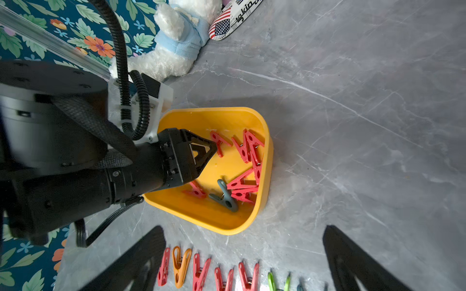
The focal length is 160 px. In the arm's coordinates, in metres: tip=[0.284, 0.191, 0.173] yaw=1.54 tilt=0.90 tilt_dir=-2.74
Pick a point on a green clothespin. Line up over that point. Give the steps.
Green clothespin: at (288, 281)
Spot straight below the gripper: (295, 215)
Offset right in the picture ≈ -0.016 m
Offset up in the picture ≈ -0.077 m
Picture right, in the arm's axes = (cos(yaw), sin(yaw)) = (cos(1.54), sin(1.54)) = (0.031, 1.000)
Picture up, in the arm's axes = (-sin(yaw), cos(yaw)) = (-1.000, 0.031)
Move = offset right × picture right + offset up × picture up = -0.016 × (0.031, 1.000) + (-0.077) × (-1.000, 0.031) = (0.077, -0.018) m
Target = tip + move = (0.284, 0.191) + (0.077, -0.018) = (0.361, 0.173) m
Length of the move = √(0.077² + (-0.018)²) = 0.079 m
Lined up to begin with (within 0.02 m)? 0.079 ≥ 0.02, so no
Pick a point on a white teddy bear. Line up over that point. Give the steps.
White teddy bear: at (185, 18)
Spot straight below the gripper: (295, 215)
Offset right in the picture ≈ -0.161 m
Offset up in the picture ≈ 0.342 m
Picture right, in the arm's axes = (cos(yaw), sin(yaw)) = (cos(1.54), sin(1.54)) = (0.031, 1.000)
Picture up, in the arm's axes = (-sin(yaw), cos(yaw)) = (-1.000, 0.031)
Move = offset right × picture right + offset up × picture up = -0.161 × (0.031, 1.000) + 0.342 × (-1.000, 0.031) = (-0.347, -0.150) m
Target = tip + move = (0.284, 0.191) + (-0.347, -0.150) = (-0.063, 0.041) m
Length of the move = √((-0.347)² + (-0.150)²) = 0.378 m
Lined up to begin with (within 0.02 m)? 0.378 ≥ 0.02, so no
